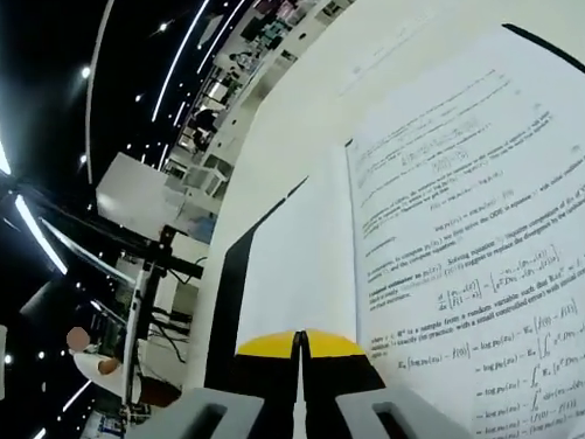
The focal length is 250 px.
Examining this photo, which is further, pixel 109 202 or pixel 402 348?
pixel 109 202

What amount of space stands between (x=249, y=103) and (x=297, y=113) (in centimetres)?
229.4

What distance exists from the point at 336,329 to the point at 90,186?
5051mm

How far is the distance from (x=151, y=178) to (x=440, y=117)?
190.98 inches

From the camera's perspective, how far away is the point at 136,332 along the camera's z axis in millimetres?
352

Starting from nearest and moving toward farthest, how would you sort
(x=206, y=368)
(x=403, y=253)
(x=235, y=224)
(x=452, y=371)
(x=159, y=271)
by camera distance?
1. (x=452, y=371)
2. (x=403, y=253)
3. (x=206, y=368)
4. (x=235, y=224)
5. (x=159, y=271)

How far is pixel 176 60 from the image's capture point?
4.02 metres

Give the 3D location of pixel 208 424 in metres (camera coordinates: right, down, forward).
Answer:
(-0.022, 0.053, 0.044)

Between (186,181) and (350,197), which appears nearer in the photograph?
(350,197)

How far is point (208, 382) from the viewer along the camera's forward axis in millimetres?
274

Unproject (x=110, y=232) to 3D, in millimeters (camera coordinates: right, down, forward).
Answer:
(-443, 30, 479)

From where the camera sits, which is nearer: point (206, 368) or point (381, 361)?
point (381, 361)

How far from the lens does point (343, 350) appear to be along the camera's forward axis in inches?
3.37

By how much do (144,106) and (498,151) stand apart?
5.60 meters

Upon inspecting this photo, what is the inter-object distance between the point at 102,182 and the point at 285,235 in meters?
4.88

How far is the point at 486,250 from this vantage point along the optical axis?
0.08 metres

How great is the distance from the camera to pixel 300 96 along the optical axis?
0.46m

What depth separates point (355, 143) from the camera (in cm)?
19.7

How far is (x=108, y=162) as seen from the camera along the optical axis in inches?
148.23

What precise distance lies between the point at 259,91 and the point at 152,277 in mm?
2760

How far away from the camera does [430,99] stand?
0.14 metres

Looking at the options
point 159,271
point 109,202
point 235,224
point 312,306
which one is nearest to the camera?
point 312,306

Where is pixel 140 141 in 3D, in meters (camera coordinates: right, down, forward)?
(-3.401, -1.757, 4.576)
